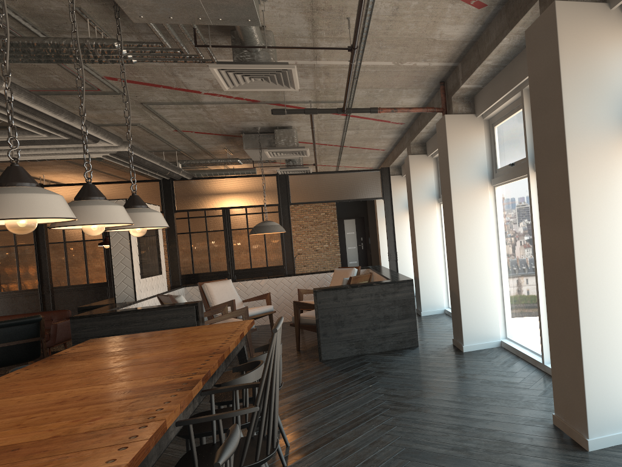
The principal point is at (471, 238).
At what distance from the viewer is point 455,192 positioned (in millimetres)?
5673

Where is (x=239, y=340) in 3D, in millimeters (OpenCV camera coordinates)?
(-1555, 682, 3396)

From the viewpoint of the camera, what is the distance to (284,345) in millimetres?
6939

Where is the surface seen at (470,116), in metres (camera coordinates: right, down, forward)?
(-0.01, -1.38, 5.73)

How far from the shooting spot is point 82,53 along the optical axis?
12.0 ft

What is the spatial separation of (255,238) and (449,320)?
5.12m

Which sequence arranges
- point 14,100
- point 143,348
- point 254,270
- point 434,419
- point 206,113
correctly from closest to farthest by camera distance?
point 143,348 → point 434,419 → point 14,100 → point 206,113 → point 254,270

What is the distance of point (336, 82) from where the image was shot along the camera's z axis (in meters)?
5.55

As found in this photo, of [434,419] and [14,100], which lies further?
[14,100]

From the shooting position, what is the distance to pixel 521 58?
14.5ft

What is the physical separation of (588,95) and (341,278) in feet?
20.9

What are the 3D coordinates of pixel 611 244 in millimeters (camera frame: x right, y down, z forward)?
(854, 34, 3065)

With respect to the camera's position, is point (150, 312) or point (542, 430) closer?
point (542, 430)

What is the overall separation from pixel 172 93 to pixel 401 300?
11.1 feet

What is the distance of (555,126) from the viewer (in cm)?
309

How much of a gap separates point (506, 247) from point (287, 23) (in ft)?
10.1

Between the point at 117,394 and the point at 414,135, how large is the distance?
6261mm

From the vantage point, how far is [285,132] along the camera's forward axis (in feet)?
24.2

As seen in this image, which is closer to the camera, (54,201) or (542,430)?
(54,201)

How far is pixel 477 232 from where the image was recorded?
5745mm

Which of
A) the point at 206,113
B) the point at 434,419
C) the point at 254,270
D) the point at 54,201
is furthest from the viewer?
the point at 254,270

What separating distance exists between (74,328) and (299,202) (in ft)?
16.1

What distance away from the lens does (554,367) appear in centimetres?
339
